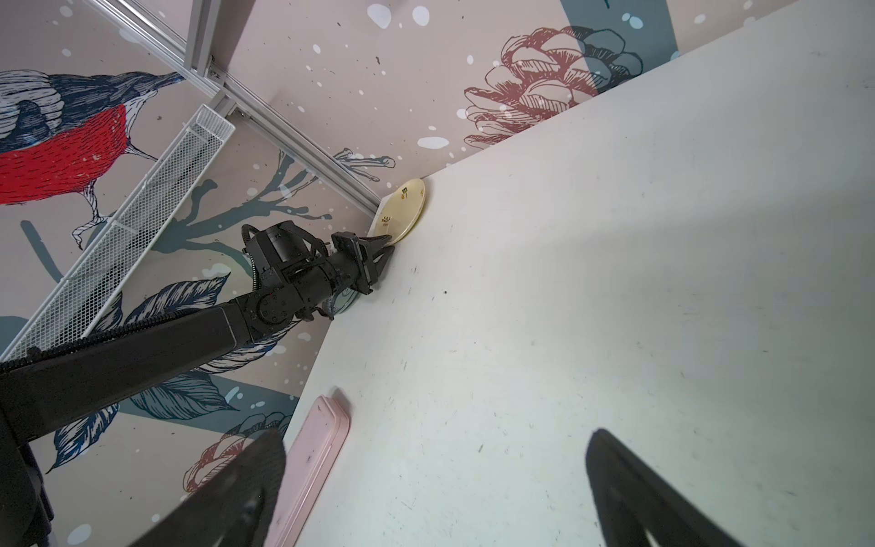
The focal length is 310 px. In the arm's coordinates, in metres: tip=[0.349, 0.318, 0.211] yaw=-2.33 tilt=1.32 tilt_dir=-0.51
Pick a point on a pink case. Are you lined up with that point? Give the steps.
Pink case: pixel (311, 456)
Going straight down, the gripper lands at: (637, 510)
Gap right in the picture ~ -0.378 m
Gap up in the picture ~ 0.086 m
Picture right, in the arm's axes = (cos(yaw), sin(yaw)) = (cos(-2.33), sin(-2.33)) = (-0.688, -0.725)
Picture up, in the arm's axes = (-sin(yaw), cos(yaw)) = (0.725, -0.688)
Move = gap right * picture right + gap up * picture up = -0.378 * (-0.688, -0.725) + 0.086 * (0.725, -0.688) = (0.322, 0.215) m
Goal = tip + move = (0.349, 0.318) + (0.322, 0.215) = (0.671, 0.533) m
Distance to move = sqrt(0.322**2 + 0.215**2) = 0.387 m
Lined up (within 0.02 m)? 0.387 >= 0.02, so no
